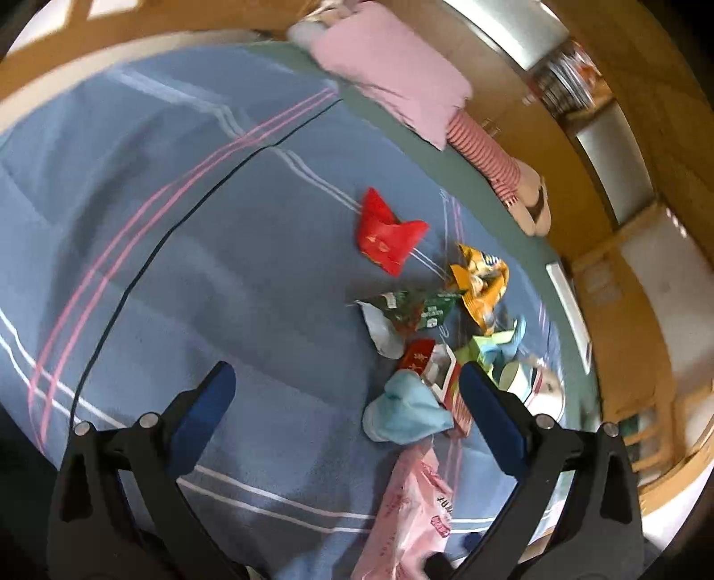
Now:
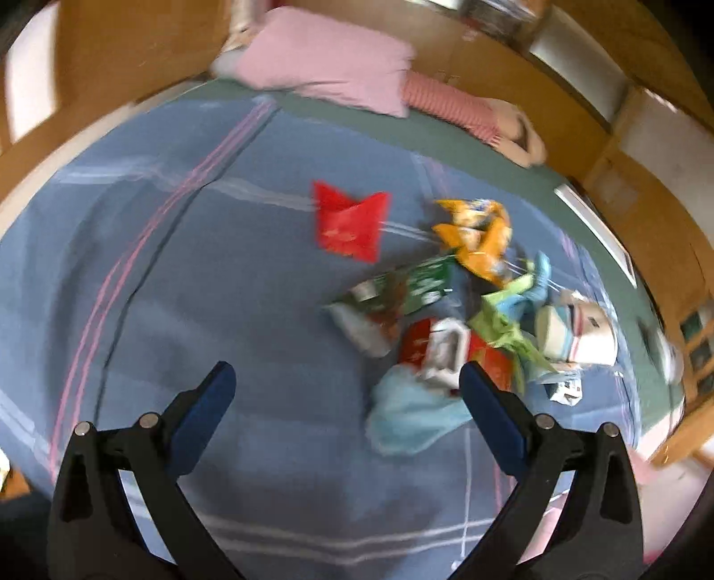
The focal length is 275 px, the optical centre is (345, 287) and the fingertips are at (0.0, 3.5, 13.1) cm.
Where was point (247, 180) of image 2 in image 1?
[303, 158]
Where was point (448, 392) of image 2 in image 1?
[438, 403]
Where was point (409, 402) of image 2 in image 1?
[412, 399]
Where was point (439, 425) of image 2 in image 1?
[432, 424]
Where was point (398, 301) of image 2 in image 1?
[416, 318]
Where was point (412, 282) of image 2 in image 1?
[425, 305]
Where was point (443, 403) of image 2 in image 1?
[438, 407]
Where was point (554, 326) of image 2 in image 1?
[518, 379]
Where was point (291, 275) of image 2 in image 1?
[329, 263]
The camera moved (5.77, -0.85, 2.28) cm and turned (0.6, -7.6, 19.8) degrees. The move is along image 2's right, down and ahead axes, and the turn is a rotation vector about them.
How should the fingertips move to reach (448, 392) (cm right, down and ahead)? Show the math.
In image 1: (438, 403)
Lens distortion: too large to triangulate
Depth ≈ 16.7 cm
Right of the camera ≈ 7.0 cm
Down from the camera ≈ 7.2 cm
Offset = (right, down, depth) - fingertips = (7.0, 7.2, 16.7) - (0.0, 3.5, 13.1) = (7.0, 3.7, 3.6) cm
Would closing now pinch that exact spot? no
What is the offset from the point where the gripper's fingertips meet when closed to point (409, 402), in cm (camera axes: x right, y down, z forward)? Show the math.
In image 1: (412, 399)
Lens distortion: small
With the camera's turn undone = (412, 399) rotated by (-0.6, 7.6, -19.8) degrees = (489, 371)
Disparity in x = 489 - 409 = 80 px
Pixels from centre = 489 - 345 = 144 px
Depth = (focal length · move right - pixels from centre · move ahead) / disparity = (275 · 5.77 - 144 · 2.28) / 80 = (1586.75 - 328.32) / 80 = 1258.43 / 80 = 15.7 cm
Right of the camera ≈ 4.0 cm
Down from the camera ≈ 7.2 cm
Offset = (right, down, depth) - fingertips = (4.0, 7.2, 15.7) - (0.0, 3.5, 13.1) = (4.0, 3.7, 2.6) cm
Would closing now pinch that exact spot? no
